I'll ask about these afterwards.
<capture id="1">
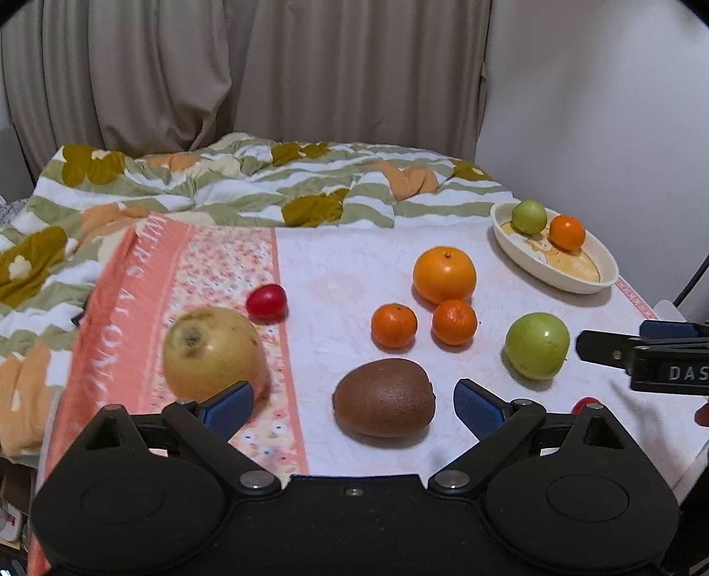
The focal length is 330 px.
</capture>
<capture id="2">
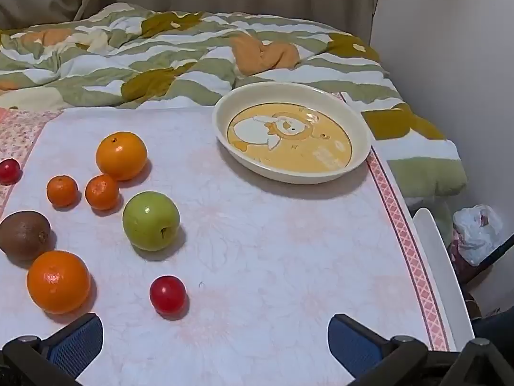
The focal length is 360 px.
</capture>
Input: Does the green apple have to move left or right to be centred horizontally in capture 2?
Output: Right
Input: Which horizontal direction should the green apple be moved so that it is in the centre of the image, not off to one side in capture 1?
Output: Left
